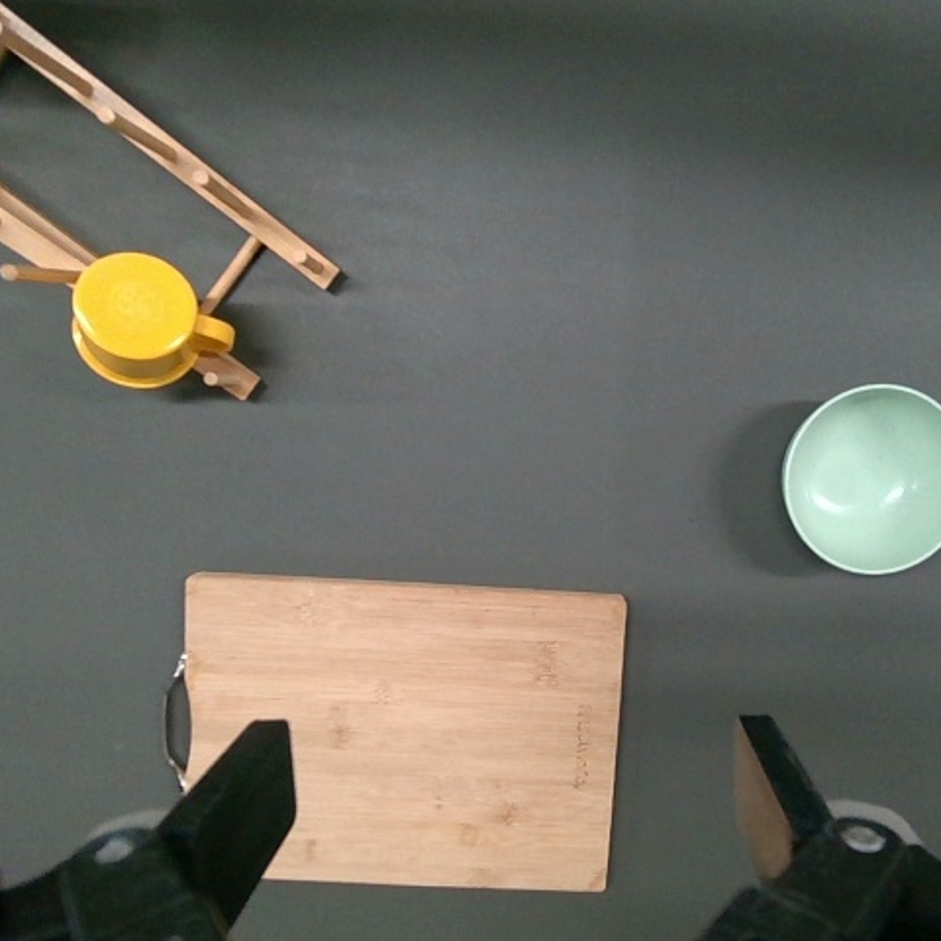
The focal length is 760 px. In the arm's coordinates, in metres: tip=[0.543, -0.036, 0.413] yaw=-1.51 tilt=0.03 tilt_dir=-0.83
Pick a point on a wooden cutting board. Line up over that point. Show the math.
Wooden cutting board: at (451, 710)
Where the gripper would land: (541, 521)
Error right in the picture ≈ -0.072 m
Error up in the picture ≈ -0.144 m
Picture right, in the arm's axes = (cos(yaw), sin(yaw)) = (cos(-1.51), sin(-1.51)) = (0.061, -0.998)
Picture up, in the arm's axes = (-sin(yaw), cos(yaw)) = (0.998, 0.061)
Move = error right * picture right + error up * picture up = -0.072 * (0.061, -0.998) + (-0.144) * (0.998, 0.061) = (-0.148, 0.063) m
Goal = tip + move = (0.543, -0.036) + (-0.148, 0.063) = (0.395, 0.027) m
Distance to move = sqrt((-0.148)^2 + 0.063^2) = 0.161 m
Lined up before moving (within 0.02 m)? 0.161 >= 0.02, so no
